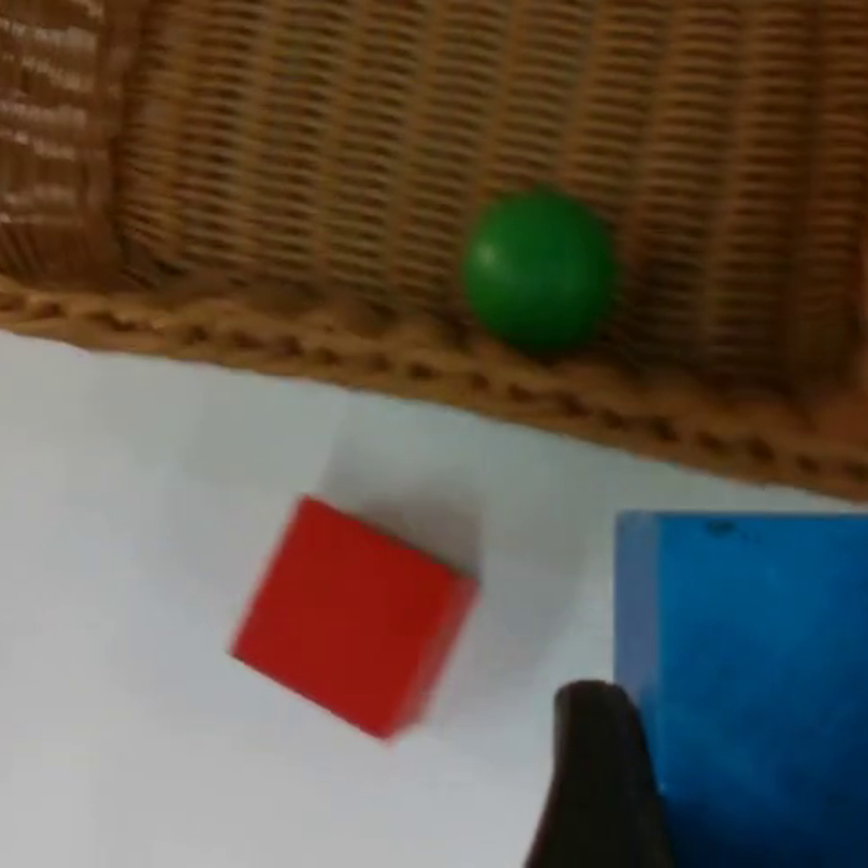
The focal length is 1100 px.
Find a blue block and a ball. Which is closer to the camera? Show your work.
Blue block: pixel (816, 686), depth: about 10.1 cm
Ball: pixel (537, 270), depth: about 29.7 cm
Compare the depths: 10.1 < 29.7
Answer: blue block
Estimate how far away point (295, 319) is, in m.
0.300
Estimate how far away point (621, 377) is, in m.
0.296
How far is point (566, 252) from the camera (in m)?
0.297
